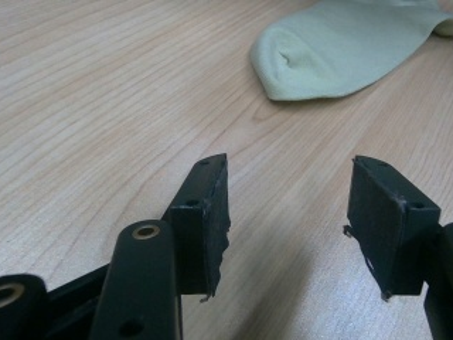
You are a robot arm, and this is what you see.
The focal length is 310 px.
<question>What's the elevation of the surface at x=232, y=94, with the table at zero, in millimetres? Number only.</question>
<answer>0</answer>
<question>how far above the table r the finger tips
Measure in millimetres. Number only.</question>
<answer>19</answer>
